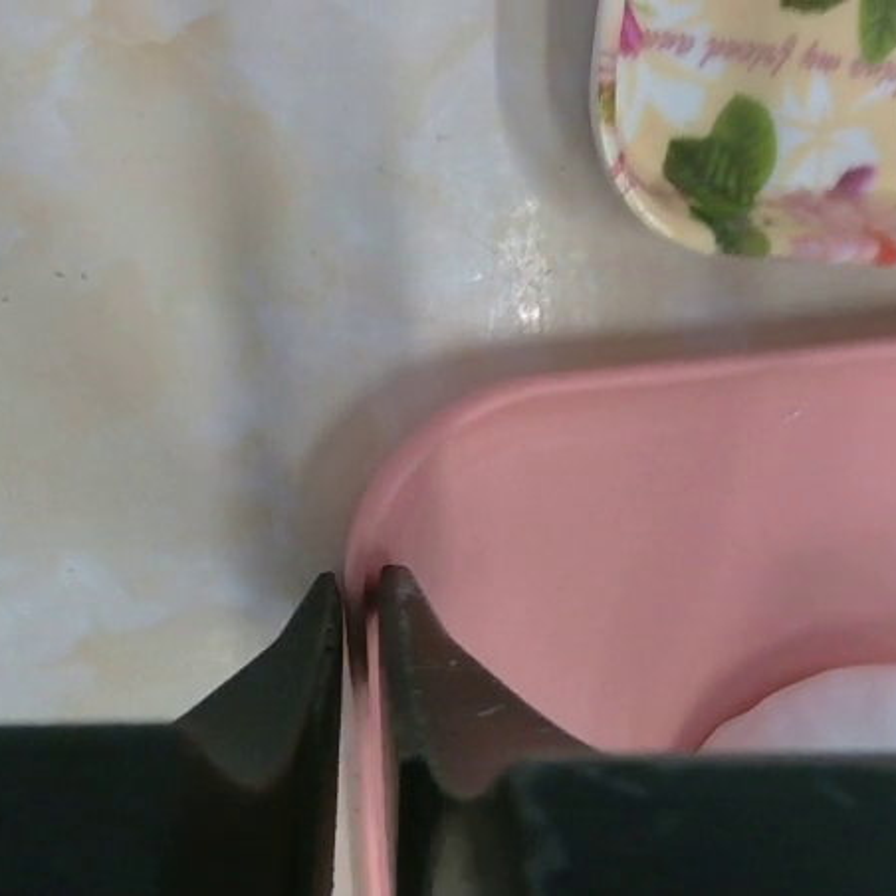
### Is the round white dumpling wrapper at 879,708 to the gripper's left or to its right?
right

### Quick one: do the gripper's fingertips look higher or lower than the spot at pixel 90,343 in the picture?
lower

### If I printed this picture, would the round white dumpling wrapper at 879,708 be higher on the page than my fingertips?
no

